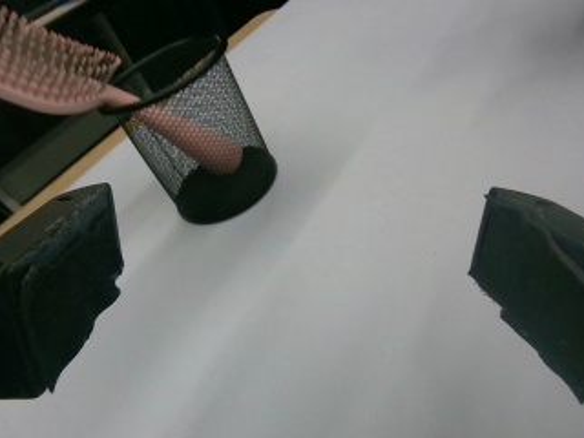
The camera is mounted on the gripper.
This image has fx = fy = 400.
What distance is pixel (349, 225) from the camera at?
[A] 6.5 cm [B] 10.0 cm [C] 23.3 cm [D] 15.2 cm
[C] 23.3 cm
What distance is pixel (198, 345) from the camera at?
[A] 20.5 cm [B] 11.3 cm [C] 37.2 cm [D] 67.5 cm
[A] 20.5 cm
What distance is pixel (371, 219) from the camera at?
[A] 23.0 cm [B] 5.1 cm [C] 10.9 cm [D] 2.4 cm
[A] 23.0 cm
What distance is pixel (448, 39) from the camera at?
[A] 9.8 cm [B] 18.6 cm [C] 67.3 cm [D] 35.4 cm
[D] 35.4 cm
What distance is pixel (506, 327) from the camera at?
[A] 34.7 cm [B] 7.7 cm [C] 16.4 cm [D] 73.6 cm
[C] 16.4 cm
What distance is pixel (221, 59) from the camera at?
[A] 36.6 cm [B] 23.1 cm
[B] 23.1 cm
